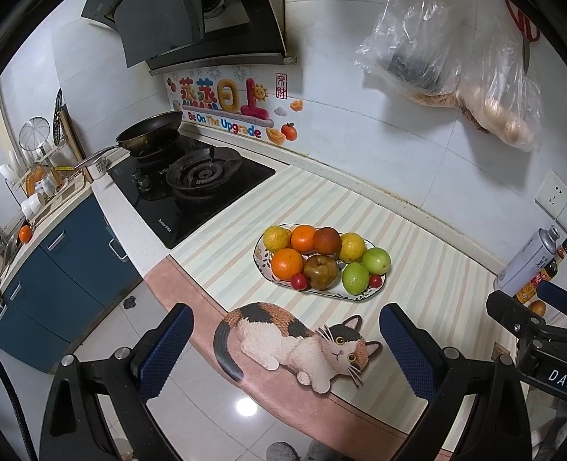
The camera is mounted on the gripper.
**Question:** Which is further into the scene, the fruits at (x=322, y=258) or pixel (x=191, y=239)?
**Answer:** It's pixel (x=191, y=239).

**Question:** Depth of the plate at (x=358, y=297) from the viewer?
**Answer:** Roughly 400 mm.

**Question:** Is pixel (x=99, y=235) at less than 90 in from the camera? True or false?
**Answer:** true

